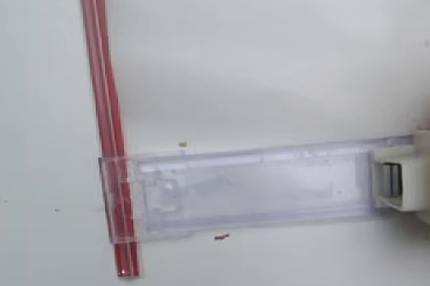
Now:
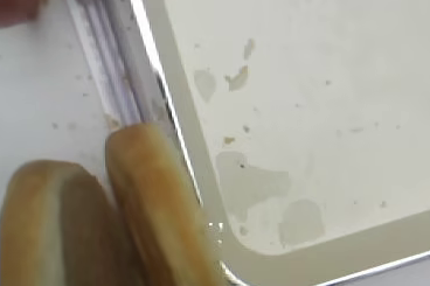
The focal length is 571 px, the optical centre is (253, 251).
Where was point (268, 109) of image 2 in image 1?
out of view
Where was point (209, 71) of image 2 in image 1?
out of view
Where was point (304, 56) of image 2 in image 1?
out of view
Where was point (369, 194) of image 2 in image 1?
out of view
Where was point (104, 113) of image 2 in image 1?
out of view
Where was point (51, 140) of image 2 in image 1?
[419, 56]
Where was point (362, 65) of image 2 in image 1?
out of view
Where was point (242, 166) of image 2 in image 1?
out of view
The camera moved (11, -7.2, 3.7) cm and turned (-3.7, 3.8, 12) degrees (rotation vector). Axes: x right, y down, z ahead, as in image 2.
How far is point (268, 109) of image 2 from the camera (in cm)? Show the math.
Same point in image 1: out of view, so can't triangulate
Estimated depth ≈ 22.2 cm
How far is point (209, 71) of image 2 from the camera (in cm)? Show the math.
Same point in image 1: out of view, so can't triangulate
Estimated depth ≈ 21.5 cm
